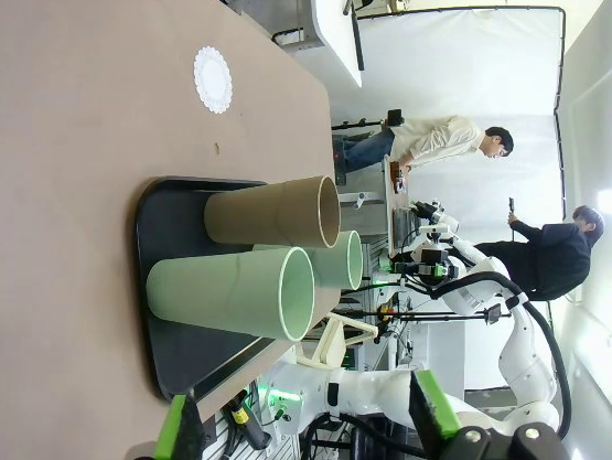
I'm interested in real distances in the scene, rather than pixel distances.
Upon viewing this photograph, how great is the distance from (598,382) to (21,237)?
13.397 feet

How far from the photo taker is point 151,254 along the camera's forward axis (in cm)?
39.1

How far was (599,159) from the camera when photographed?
292.4 centimetres

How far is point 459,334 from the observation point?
8.920ft

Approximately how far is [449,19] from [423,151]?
103.0 centimetres

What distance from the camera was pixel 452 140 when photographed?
7.682 feet

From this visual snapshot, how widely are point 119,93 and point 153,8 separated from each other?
0.123 m

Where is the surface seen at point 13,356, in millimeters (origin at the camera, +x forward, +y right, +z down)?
(224, -211, 90)

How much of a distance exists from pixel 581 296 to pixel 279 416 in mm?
3751

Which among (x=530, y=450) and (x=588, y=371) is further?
(x=588, y=371)

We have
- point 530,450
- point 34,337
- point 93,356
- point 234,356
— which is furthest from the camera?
point 234,356

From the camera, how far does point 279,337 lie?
1.068 ft

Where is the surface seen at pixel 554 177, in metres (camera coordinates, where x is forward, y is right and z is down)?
(3.044, 2.186, -0.480)

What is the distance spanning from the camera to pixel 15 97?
0.749 ft

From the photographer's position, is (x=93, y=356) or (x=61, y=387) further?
(x=93, y=356)

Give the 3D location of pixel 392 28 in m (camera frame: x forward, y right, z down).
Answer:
(2.573, 0.612, -1.446)

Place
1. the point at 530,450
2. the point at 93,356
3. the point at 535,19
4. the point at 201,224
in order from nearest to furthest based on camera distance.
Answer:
the point at 530,450 < the point at 93,356 < the point at 201,224 < the point at 535,19

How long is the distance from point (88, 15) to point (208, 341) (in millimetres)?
404

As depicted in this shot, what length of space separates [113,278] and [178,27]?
0.307 m

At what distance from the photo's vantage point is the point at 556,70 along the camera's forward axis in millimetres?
2535

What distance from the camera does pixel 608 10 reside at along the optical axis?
2.350m

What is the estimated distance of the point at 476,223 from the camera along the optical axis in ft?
10.777

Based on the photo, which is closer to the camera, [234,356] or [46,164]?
[46,164]
